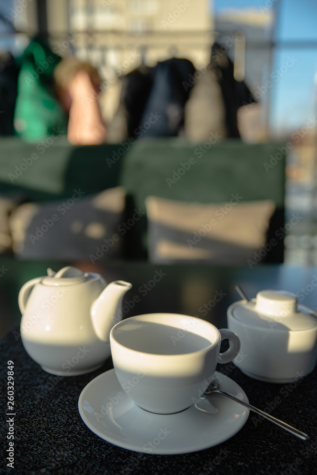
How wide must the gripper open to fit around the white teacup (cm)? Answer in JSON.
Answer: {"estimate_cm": 9.0}
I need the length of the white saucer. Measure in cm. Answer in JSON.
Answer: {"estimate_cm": 15.0}
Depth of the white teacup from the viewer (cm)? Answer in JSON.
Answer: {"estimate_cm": 44.4}
